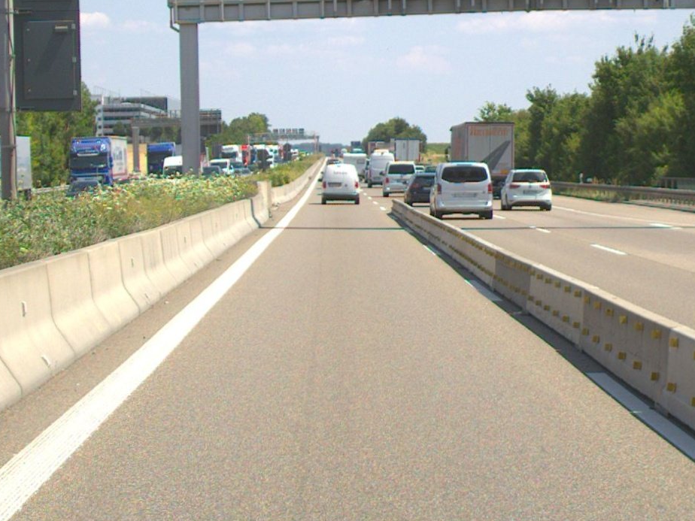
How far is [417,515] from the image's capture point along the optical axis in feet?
38.3

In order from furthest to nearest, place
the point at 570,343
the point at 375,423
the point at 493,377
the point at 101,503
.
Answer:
1. the point at 570,343
2. the point at 493,377
3. the point at 375,423
4. the point at 101,503

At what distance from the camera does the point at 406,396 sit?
700 inches

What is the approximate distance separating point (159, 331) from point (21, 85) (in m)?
7.49

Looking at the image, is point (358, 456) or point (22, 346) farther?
point (22, 346)

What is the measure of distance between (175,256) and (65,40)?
317 cm

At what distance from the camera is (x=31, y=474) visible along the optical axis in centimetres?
1314

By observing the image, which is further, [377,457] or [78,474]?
[377,457]

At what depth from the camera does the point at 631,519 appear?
11.5 m

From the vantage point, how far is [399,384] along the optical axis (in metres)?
19.0

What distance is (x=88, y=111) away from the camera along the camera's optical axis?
31.9 metres

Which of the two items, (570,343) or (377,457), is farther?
(570,343)

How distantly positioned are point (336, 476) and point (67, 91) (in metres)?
19.2

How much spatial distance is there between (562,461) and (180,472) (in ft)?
6.86

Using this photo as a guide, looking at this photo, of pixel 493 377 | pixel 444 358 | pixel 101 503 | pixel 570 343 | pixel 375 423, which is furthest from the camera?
pixel 570 343

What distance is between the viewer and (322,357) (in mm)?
21651

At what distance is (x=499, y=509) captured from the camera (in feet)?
39.1

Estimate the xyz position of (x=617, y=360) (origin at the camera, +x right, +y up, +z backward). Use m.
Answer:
(2.19, -0.81, -20.93)

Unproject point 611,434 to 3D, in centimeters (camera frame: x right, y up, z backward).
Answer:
(157, -103, -1535)

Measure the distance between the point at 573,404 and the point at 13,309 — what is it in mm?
3817

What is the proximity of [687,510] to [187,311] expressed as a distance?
16.8m

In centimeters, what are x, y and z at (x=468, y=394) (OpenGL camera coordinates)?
(85, -93, -1809)

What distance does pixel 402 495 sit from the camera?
40.3ft
